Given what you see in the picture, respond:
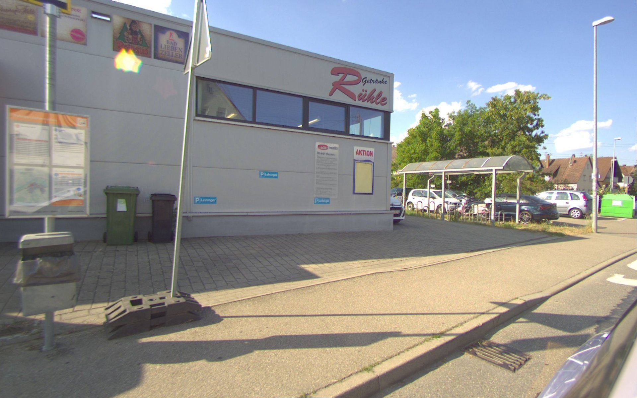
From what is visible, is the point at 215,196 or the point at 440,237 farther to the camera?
the point at 440,237

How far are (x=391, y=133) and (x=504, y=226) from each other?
22.1 feet

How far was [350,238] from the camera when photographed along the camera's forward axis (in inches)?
326

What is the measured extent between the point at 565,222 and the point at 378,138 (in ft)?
42.0

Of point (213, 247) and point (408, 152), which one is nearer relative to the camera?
point (213, 247)

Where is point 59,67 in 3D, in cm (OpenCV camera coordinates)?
(-212, -102, 274)

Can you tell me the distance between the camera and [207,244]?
6.47 m

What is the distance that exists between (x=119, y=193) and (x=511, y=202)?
17.1 meters

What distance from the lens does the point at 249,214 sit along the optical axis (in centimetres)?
797

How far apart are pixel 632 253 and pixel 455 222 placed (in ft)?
18.8

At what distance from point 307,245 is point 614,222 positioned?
1830cm

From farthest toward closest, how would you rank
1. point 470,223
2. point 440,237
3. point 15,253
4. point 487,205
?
point 487,205 > point 470,223 > point 440,237 > point 15,253

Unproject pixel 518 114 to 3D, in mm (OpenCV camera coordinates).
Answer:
(20475, -7791, 33045)

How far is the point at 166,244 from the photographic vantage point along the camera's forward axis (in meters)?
6.25

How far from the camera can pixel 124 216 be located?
6094 millimetres

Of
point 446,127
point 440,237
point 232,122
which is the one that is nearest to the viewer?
point 232,122

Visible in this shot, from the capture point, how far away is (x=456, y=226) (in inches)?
487

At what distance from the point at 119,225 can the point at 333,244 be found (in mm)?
4265

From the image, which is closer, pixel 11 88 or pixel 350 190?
pixel 11 88

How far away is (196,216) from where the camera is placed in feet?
24.2

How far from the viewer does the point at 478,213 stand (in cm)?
1432

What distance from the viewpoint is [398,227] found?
10.9 metres

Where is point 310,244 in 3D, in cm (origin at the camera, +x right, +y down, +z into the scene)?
(-9, 104, 723)
